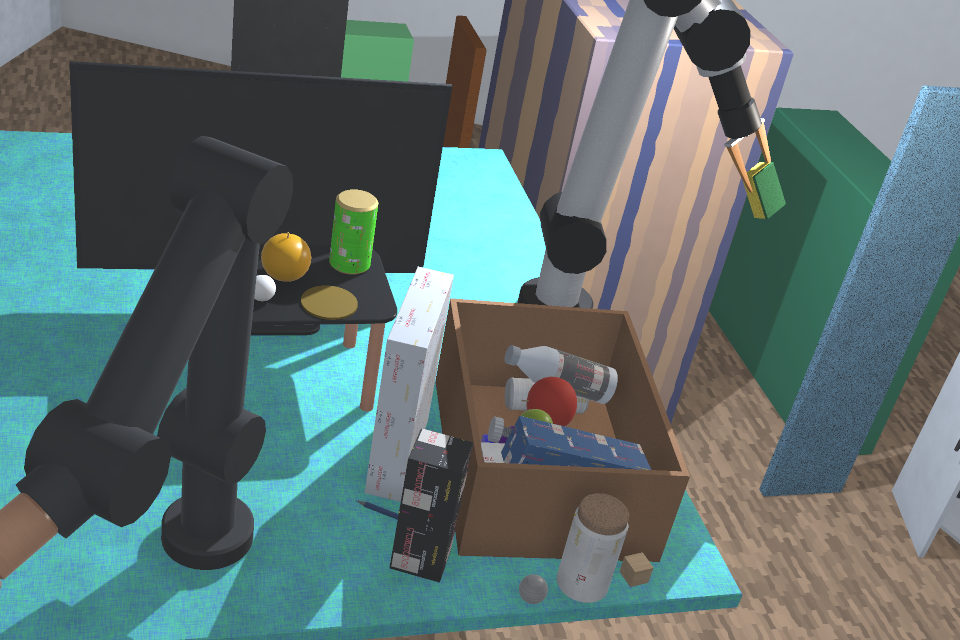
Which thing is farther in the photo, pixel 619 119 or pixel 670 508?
pixel 619 119

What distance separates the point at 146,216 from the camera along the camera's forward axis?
1.908 metres

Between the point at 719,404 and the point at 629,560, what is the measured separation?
206.3 cm

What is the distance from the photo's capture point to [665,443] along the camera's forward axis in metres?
1.692

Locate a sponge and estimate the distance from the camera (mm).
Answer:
(764,190), 2069 mm

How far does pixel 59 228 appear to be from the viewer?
2.170 meters

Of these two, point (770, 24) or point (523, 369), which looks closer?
point (523, 369)

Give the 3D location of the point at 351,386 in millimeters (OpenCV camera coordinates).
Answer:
(-213, 110, 1927)

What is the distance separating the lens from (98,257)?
6.339ft

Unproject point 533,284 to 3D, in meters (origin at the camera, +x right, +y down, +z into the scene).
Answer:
(0.102, -0.067, 2.214)

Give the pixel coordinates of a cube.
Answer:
(636, 569)

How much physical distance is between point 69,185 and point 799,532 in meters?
2.105

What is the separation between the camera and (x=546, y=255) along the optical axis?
6.990ft

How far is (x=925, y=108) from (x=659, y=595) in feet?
4.975

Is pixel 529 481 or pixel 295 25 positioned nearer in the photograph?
pixel 529 481

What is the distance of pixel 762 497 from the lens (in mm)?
3313

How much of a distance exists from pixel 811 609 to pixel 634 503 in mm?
1567

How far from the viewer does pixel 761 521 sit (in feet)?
10.590

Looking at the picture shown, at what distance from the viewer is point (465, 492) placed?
163.2 centimetres
